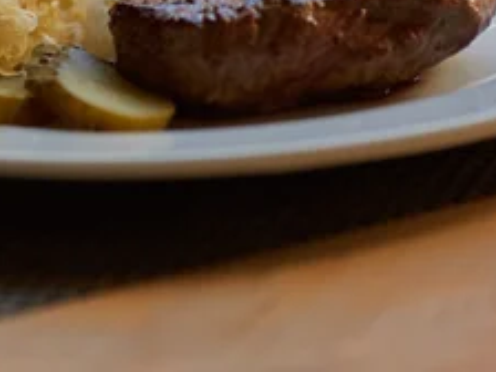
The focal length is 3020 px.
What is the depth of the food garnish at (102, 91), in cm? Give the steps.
Edges: (44, 53), (163, 129)
Actual size ≈ 3.4 cm
Size in pixels = √((163 - 44)² + (129 - 53)²) = 141 px
Distance = focal length · actual size / size in pixels = 3020 · 3.4 / 141 = 72.8 cm
